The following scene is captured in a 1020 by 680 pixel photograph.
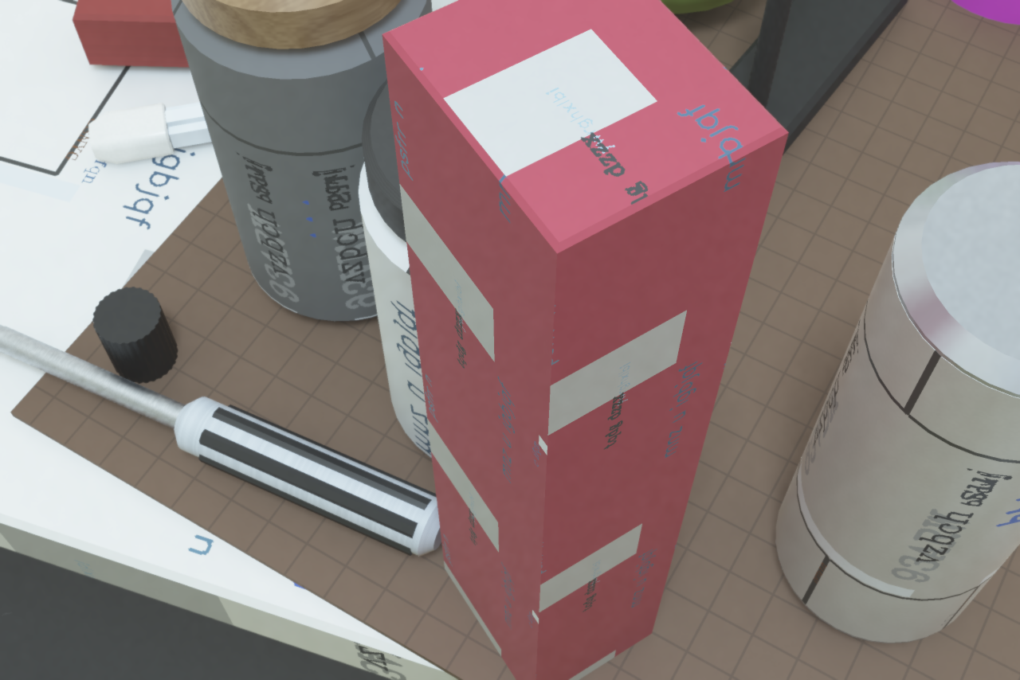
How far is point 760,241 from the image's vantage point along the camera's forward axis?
0.40 metres

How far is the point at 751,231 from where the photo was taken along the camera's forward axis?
0.609 feet

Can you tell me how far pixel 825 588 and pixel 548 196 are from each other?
0.625 feet

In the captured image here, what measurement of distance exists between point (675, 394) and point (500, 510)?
5.3cm

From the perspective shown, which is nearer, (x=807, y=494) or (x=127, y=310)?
(x=807, y=494)

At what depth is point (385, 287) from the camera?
0.976 feet

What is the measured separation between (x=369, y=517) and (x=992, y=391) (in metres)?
0.17

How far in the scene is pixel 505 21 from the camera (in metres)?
0.18

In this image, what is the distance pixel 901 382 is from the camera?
0.24m

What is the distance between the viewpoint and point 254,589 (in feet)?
1.13

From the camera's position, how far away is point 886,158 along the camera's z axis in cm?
41.8

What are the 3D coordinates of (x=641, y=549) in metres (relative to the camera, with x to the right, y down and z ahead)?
(0.028, 0.044, 0.273)

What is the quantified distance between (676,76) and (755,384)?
0.21m

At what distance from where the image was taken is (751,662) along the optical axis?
33.2cm

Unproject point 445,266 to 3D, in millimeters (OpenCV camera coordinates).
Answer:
(-10, -12, 205)

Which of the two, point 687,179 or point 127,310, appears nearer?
point 687,179

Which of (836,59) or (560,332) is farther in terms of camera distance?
(836,59)
